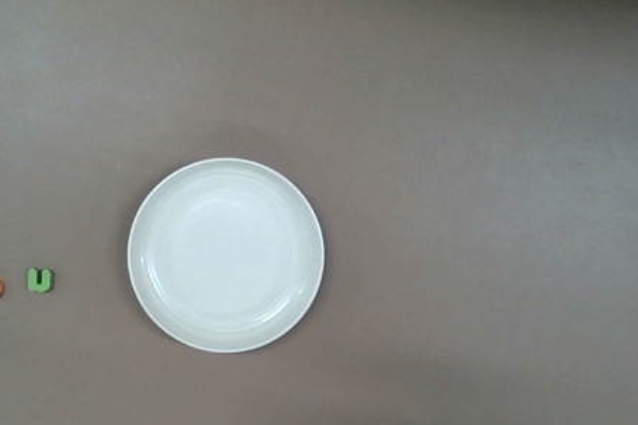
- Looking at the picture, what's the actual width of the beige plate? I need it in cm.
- About 20 cm.
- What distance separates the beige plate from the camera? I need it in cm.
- About 59 cm.
